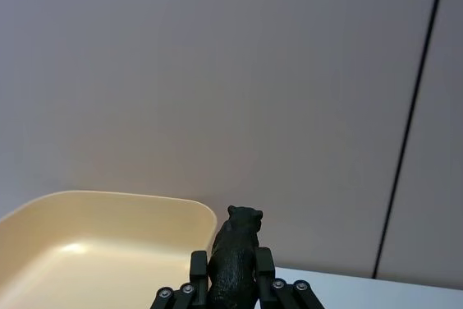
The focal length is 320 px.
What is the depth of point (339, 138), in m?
0.326
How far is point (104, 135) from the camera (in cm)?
38.8
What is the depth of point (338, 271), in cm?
39.4
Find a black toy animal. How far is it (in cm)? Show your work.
Location: (232, 294)
Opposite edges: (208, 265), (254, 267)
Size in the image = sqrt((254 - 208)^2 + (267 - 265)^2) = 46 px
Real size: about 2.3 cm
Distance = focal length * real size / size in the image = 320 * 2.3 / 46 = 16.0 cm
